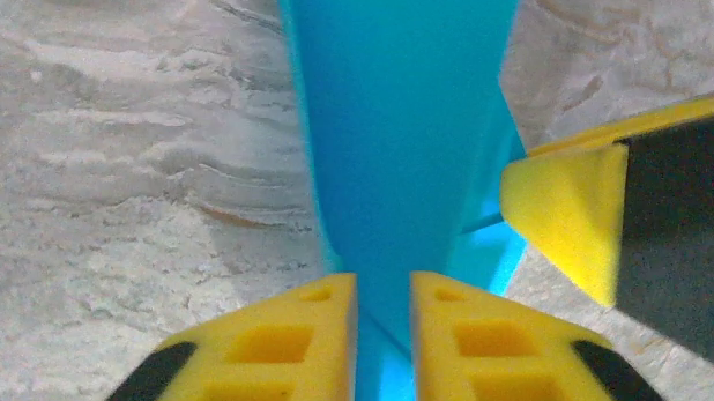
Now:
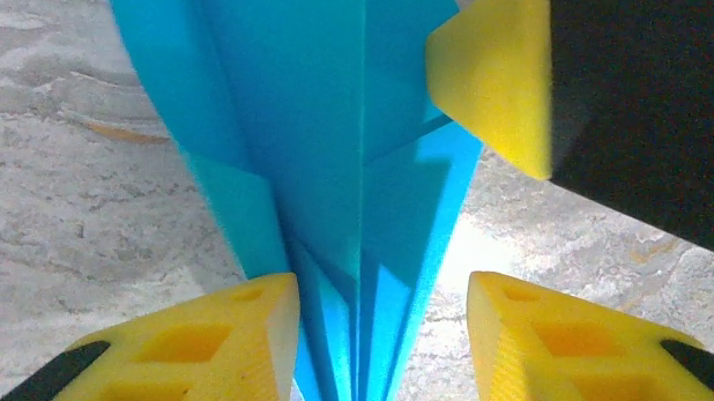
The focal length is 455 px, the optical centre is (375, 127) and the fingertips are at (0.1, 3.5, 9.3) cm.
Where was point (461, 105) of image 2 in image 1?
[532, 229]
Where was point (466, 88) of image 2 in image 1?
[539, 219]
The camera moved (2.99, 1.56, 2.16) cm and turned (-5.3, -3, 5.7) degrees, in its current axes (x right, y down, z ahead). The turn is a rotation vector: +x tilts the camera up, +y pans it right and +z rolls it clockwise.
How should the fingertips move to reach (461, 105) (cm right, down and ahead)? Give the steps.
Match in image 1: (532, 229)
Lens distortion: small
Without the rotation = (532, 229) rotated by (5.3, 3, -5.7) degrees = (564, 170)
Shift in x = 564 − 461 = 103 px
Pixels from centre = 564 − 375 = 189 px
Depth = (focal length × move right − pixels from centre × move ahead) ÷ shift = (455 × 2.99 − 189 × 2.16) ÷ 103 = (1360.45 − 408.24) ÷ 103 = 952.21 ÷ 103 = 9.2 cm
Right of the camera = (x − centre x) × depth ÷ focal length = (461 − 375) × 9.2 ÷ 455 = 1.7 cm
Down from the camera = (y − centre y) × depth ÷ focal length = (105 − 127) × 9.2 ÷ 455 = -0.4 cm
From the fingertips = (right, down, depth) − fingertips = (1.7, -0.4, 9.2) − (0.1, 3.5, 9.3) = (1.6, -3.9, -0.1) cm
Between the fingers? no
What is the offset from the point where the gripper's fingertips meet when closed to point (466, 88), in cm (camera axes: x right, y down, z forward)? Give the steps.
Match in image 1: (539, 219)
Lens distortion: small
Without the rotation = (539, 219) rotated by (5.3, 3, -5.7) degrees = (571, 159)
Shift in x = 571 − 466 = 105 px
Pixels from centre = 571 − 375 = 196 px
Depth = (focal length × move right − pixels from centre × move ahead) ÷ shift = (455 × 2.99 − 196 × 2.16) ÷ 105 = (1360.45 − 423.36) ÷ 105 = 937.09 ÷ 105 = 8.9 cm
Right of the camera = (x − centre x) × depth ÷ focal length = (466 − 375) × 8.9 ÷ 455 = 1.8 cm
Down from the camera = (y − centre y) × depth ÷ focal length = (88 − 127) × 8.9 ÷ 455 = -0.8 cm
From the fingertips = (right, down, depth) − fingertips = (1.8, -0.8, 8.9) − (0.1, 3.5, 9.3) = (1.7, -4.3, -0.4) cm
Between the fingers? no
